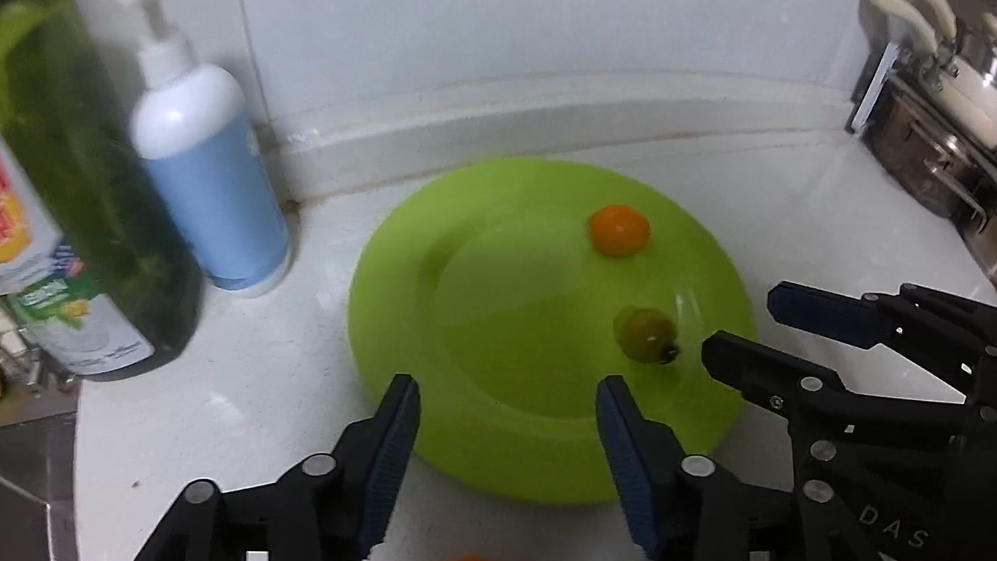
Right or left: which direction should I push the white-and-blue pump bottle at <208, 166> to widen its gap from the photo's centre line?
left
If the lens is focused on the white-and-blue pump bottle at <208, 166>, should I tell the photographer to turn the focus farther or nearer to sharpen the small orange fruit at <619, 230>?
farther
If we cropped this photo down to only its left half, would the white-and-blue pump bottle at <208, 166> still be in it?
yes
